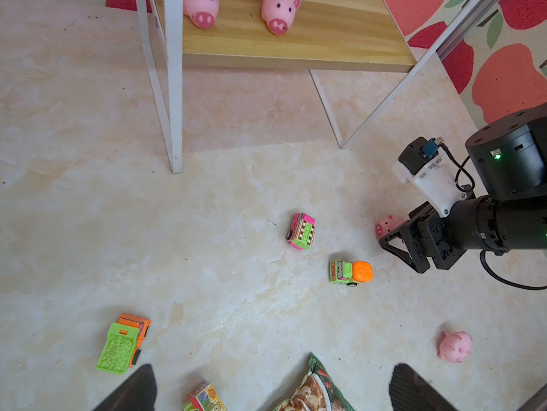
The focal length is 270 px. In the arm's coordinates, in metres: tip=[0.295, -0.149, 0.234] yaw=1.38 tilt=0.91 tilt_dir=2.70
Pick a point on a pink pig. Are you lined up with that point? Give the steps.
Pink pig: at (284, 15)
Where the gripper would land if lowered straight down: (209, 356)
Error right in the picture ~ 0.024 m
Error up in the picture ~ 0.264 m
Picture right, in the arm's axes = (cos(yaw), sin(yaw)) = (cos(1.38), sin(1.38)) = (0.190, 0.982)
Picture up, in the arm's axes = (-sin(yaw), cos(yaw)) = (-0.982, 0.190)
Move = error right * picture right + error up * picture up = 0.024 * (0.190, 0.982) + 0.264 * (-0.982, 0.190) = (-0.255, 0.074) m
Target = tip + move = (0.295, -0.149) + (-0.255, 0.074) = (0.040, -0.075) m
Distance to move = sqrt((-0.255)**2 + 0.074**2) = 0.266 m
Lined up (within 0.02 m)? 0.266 >= 0.02, so no
